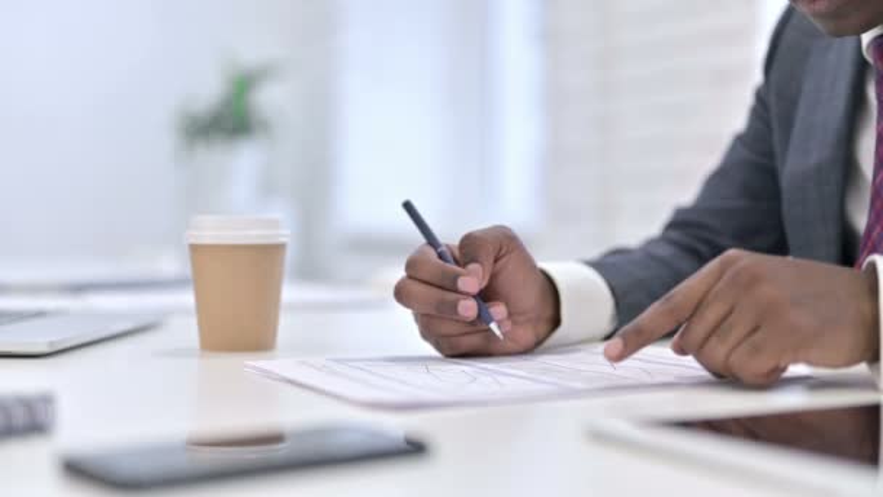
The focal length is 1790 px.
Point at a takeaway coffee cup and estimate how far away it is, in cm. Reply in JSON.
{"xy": [237, 281], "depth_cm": 125.8}
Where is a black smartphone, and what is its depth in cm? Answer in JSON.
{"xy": [238, 455], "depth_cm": 84.9}
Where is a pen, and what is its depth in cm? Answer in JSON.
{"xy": [449, 260], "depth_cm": 129.7}
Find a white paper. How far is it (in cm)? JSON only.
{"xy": [481, 378], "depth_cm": 109.4}
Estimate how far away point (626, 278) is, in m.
1.479
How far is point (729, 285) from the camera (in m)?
1.095
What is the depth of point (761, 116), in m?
1.694
